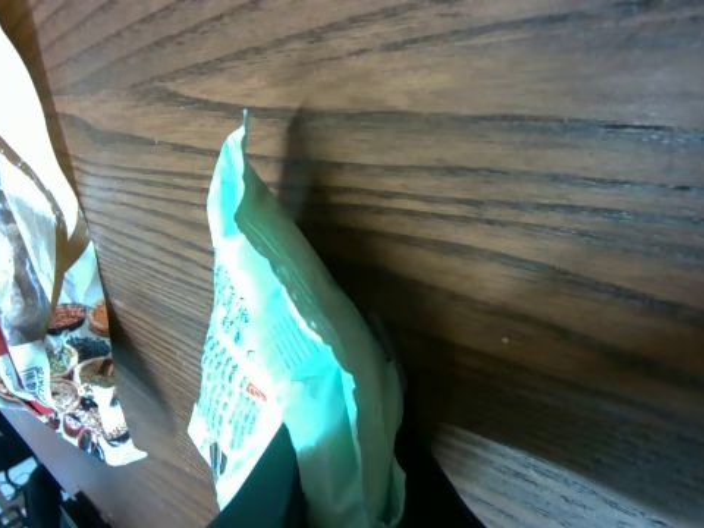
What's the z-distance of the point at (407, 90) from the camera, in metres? 0.077
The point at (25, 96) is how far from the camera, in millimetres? 166
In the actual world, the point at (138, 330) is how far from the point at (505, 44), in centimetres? 18.1
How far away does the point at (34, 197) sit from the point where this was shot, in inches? 7.3
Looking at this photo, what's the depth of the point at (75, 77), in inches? 6.0
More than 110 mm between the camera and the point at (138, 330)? yes
